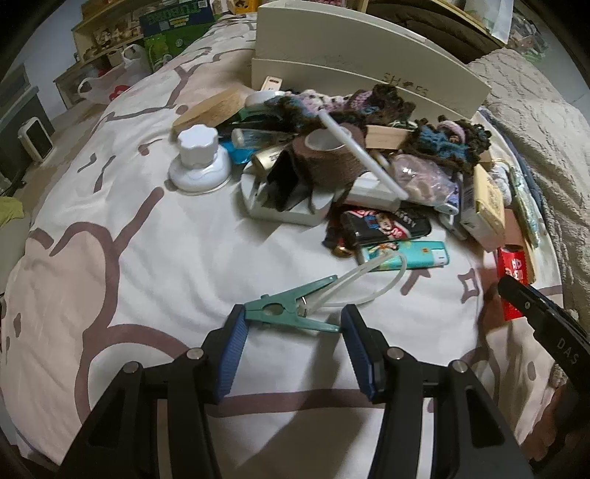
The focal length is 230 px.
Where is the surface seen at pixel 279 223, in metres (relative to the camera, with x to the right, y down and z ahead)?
(-0.008, -0.017, 0.136)

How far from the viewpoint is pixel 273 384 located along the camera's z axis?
96 millimetres

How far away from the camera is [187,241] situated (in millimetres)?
119

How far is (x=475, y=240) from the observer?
6.02 inches

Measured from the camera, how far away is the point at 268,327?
10.8 cm

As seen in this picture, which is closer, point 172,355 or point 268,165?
point 172,355

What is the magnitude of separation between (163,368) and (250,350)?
0.045m

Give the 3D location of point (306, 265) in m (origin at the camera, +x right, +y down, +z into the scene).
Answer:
(0.008, 0.007, 0.126)

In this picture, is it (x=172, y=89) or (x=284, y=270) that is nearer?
(x=284, y=270)

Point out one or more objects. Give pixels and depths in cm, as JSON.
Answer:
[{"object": "green clip", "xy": [291, 311], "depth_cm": 10.4}]

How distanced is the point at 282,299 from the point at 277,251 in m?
0.032

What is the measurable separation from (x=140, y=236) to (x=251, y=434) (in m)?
0.124

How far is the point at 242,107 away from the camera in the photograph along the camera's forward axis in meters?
0.141

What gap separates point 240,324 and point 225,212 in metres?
0.071

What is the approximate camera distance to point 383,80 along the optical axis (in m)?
0.186

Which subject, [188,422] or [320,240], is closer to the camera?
[188,422]

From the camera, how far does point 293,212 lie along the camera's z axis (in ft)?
0.415

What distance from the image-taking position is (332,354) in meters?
0.106
